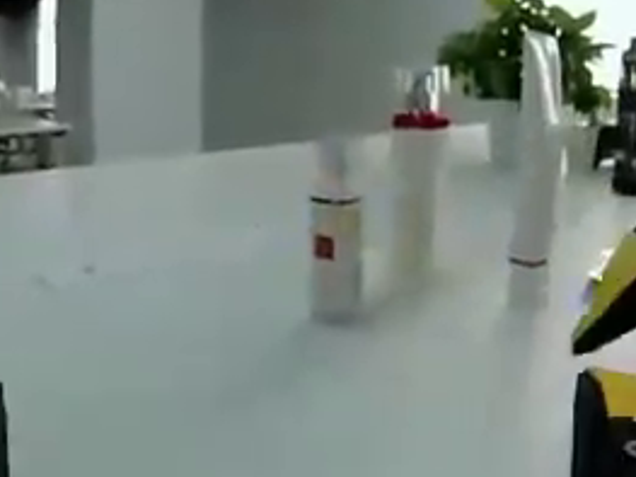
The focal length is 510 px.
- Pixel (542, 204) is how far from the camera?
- 13.0 in.
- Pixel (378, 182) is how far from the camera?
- 32.2 in.
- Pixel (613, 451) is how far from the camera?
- 3.1 in.
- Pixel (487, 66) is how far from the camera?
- 36.2 in.
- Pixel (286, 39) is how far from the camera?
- 126.2 in.
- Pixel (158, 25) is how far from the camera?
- 101.5 in.
